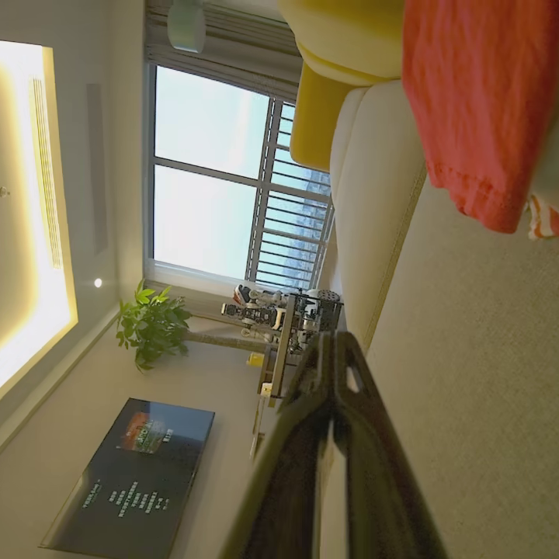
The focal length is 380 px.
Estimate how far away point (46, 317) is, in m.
3.194
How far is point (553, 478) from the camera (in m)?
0.165
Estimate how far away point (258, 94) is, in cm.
362.8
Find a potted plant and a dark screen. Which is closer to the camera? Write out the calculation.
Potted plant: at (153, 325), depth: about 364.7 cm
Dark screen: at (133, 474), depth: about 258.5 cm
Comparison: 258.5 < 364.7
Answer: dark screen
